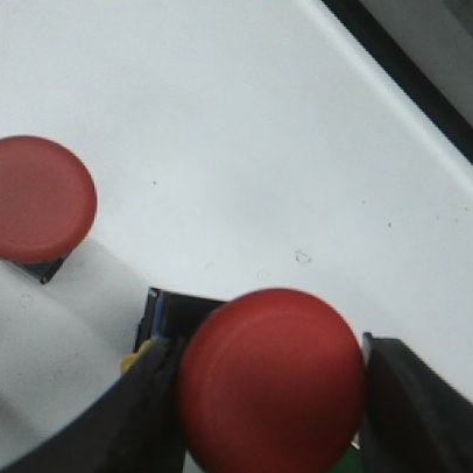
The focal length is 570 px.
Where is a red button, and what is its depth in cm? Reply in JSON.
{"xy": [23, 190], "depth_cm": 16.7}
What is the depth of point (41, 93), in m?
0.245
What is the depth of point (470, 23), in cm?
27.1
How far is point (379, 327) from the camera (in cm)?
29.6
